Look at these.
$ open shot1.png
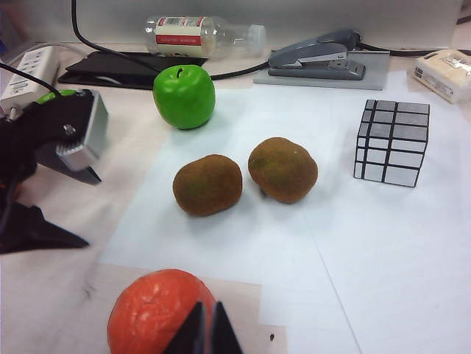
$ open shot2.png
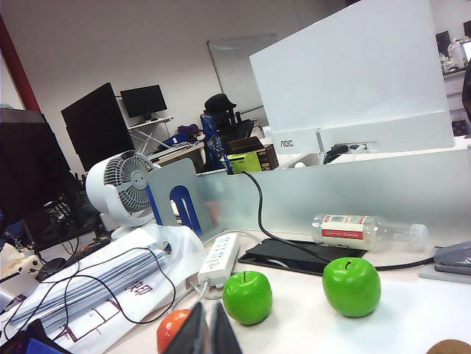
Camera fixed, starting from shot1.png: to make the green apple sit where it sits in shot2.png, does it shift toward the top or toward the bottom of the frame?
toward the bottom

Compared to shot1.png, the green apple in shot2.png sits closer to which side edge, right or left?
right

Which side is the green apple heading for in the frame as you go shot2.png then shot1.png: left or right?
left

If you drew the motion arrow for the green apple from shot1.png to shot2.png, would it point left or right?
right

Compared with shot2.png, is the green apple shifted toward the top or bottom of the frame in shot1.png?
top

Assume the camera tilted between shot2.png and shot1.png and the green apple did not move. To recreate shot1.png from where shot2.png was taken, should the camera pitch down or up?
down

